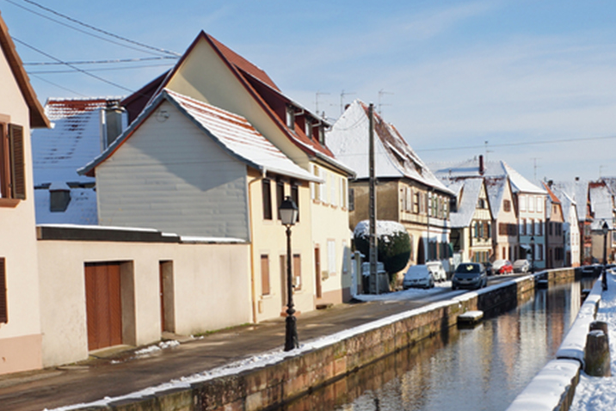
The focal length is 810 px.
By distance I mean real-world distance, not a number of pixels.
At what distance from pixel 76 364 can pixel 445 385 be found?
835 cm

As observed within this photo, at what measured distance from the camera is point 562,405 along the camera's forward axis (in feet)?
37.8

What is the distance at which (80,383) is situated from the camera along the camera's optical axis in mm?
14678

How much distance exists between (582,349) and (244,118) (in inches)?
738

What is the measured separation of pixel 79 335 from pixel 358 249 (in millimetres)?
27607

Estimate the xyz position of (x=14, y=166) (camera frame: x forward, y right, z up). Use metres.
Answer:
(16.44, -5.88, 0.77)

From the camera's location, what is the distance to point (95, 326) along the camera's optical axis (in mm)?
19417

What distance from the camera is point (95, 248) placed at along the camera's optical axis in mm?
18838

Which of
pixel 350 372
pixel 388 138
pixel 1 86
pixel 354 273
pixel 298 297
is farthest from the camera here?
pixel 388 138

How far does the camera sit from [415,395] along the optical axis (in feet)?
57.5

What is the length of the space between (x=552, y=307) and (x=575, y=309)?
245cm

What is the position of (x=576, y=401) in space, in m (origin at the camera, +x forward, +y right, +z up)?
(13.54, 4.63, -3.38)

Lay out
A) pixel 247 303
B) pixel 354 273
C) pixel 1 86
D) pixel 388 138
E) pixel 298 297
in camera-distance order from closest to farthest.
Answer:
pixel 1 86 → pixel 247 303 → pixel 298 297 → pixel 354 273 → pixel 388 138

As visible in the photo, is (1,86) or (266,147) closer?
(1,86)

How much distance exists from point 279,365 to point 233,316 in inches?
371

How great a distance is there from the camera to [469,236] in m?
69.2

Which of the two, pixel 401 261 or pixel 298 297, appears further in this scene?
pixel 401 261

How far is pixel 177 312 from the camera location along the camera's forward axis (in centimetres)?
2201

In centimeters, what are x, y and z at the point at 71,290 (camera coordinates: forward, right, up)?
(1775, -516, -186)

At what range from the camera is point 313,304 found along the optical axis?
32.5 meters

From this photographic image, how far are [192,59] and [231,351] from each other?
17043mm

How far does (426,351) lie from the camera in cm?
2492

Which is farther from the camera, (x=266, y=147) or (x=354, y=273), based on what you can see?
(x=354, y=273)
